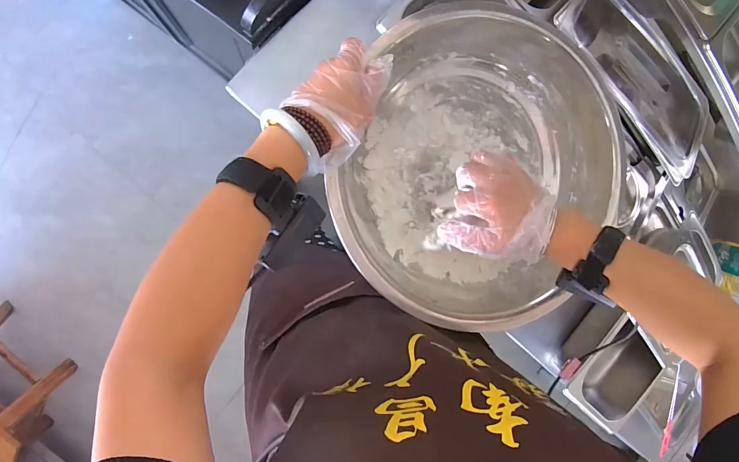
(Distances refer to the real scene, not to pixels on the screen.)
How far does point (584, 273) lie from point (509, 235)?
3.12 inches

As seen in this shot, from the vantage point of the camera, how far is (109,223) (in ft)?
3.786

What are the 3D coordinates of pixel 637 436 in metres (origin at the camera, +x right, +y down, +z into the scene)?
(0.514, 0.393, 0.602)

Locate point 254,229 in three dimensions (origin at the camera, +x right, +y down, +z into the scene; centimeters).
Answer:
(-8.2, -0.2, 28.7)

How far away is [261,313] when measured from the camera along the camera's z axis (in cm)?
52.8

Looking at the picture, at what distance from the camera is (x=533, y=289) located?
18.05 inches

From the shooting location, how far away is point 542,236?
14.01 inches

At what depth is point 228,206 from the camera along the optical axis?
27.1cm

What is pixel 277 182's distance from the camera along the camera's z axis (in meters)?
0.298

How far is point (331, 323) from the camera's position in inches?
16.38

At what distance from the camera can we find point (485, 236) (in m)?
0.385

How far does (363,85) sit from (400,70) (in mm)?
134

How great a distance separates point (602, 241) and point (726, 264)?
18.09 inches

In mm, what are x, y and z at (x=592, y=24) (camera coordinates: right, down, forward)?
(339, -322, 512)

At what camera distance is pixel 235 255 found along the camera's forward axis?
27.4 centimetres

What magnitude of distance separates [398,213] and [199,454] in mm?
345
